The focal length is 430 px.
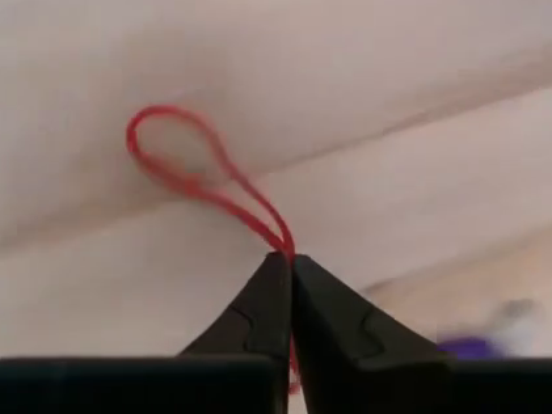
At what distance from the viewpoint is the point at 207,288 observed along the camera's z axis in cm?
12.3

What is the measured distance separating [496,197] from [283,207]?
69 millimetres

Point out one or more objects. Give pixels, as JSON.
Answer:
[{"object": "thin red rubber band", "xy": [182, 147]}]

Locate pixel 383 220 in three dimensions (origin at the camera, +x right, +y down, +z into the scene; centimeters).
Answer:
(3.2, 0.4, 13.0)

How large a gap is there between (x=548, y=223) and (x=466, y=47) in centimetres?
6.7

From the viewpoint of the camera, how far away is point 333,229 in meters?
0.13

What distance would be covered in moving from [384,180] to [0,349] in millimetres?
119

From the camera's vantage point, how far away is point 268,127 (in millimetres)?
114

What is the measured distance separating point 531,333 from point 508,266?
31 mm

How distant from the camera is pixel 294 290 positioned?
0.283 ft

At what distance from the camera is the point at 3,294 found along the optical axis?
0.359 ft

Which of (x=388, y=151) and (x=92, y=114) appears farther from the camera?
(x=388, y=151)

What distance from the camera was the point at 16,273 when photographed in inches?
4.28

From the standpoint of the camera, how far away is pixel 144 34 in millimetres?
101

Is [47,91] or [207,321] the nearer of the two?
[47,91]

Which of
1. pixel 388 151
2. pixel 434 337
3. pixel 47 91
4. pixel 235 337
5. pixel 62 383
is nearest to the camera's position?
pixel 62 383

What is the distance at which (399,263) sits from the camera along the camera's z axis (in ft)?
0.45

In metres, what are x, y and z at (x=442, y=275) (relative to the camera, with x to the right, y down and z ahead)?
(0.054, 0.022, 0.141)
